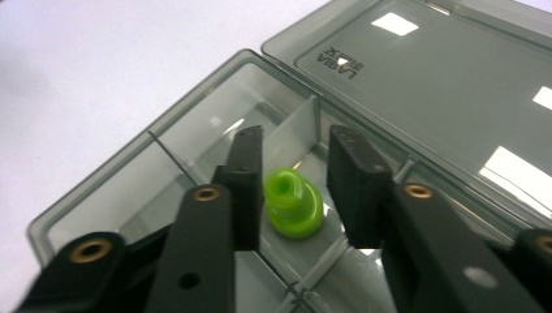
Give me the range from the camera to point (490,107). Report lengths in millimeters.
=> ~153 millimeters
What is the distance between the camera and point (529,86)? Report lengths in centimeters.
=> ~15.5 centimeters
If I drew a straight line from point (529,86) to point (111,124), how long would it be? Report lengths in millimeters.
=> ~255 millimeters
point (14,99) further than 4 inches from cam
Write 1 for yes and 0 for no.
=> 1
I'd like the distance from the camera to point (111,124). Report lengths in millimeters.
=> ~193 millimeters
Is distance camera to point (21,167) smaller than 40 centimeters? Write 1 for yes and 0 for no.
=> 1
